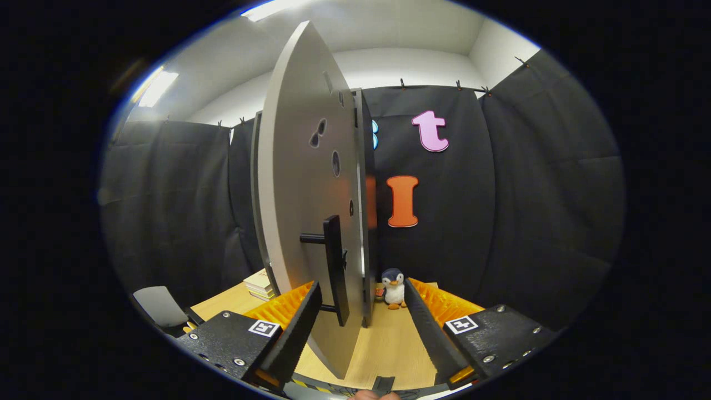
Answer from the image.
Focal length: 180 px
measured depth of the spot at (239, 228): 112 centimetres
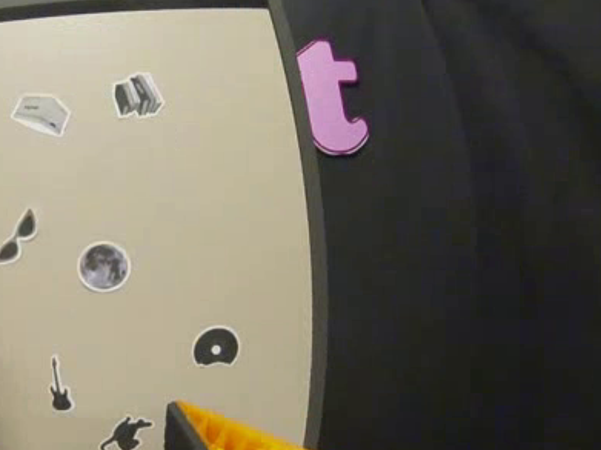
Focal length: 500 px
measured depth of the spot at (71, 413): 36 centimetres
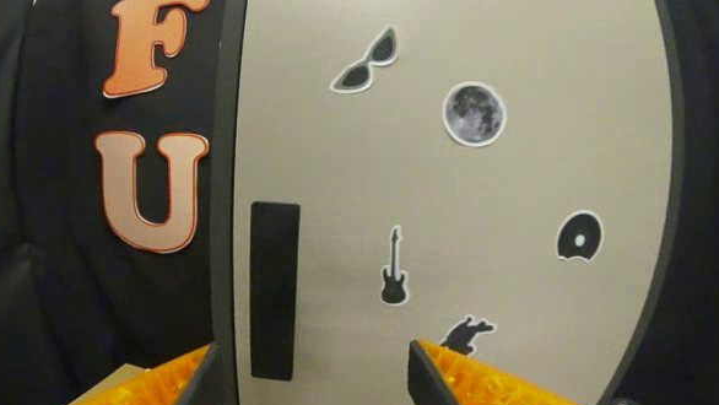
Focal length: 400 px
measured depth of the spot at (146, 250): 79 centimetres
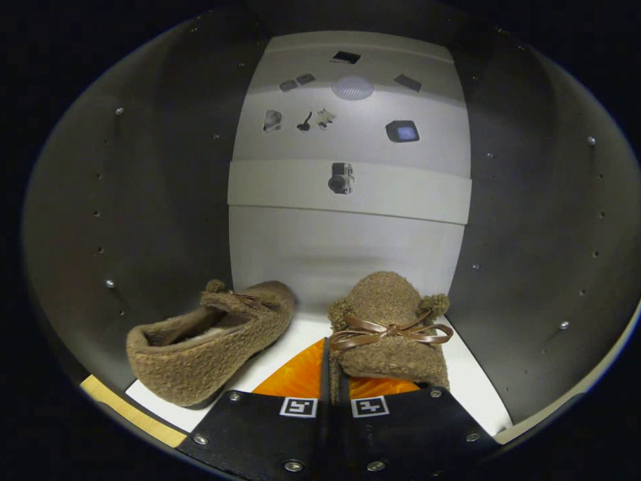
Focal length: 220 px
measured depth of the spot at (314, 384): 8 centimetres
